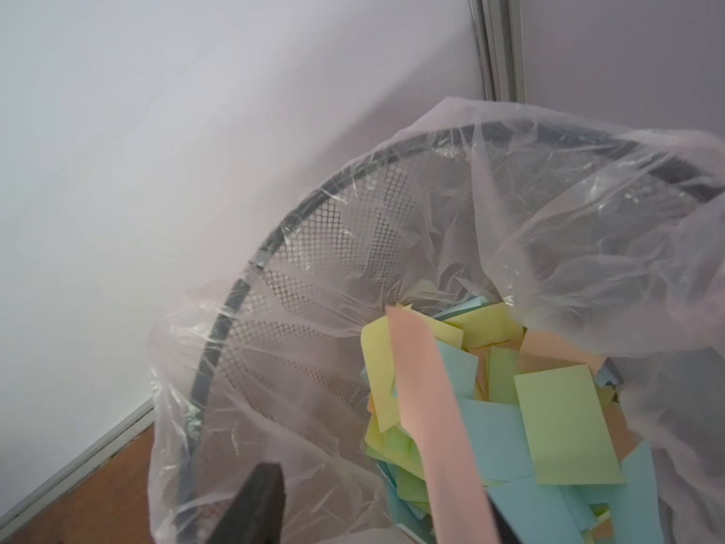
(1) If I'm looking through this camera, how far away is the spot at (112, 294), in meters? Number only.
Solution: 0.396
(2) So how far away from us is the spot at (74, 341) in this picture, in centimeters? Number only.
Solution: 41.2
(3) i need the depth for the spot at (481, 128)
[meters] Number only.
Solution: 0.160
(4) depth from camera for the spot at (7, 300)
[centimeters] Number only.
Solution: 34.1
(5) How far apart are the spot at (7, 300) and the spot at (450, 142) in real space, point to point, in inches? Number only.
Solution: 17.3
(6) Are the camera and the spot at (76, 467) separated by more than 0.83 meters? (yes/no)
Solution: no
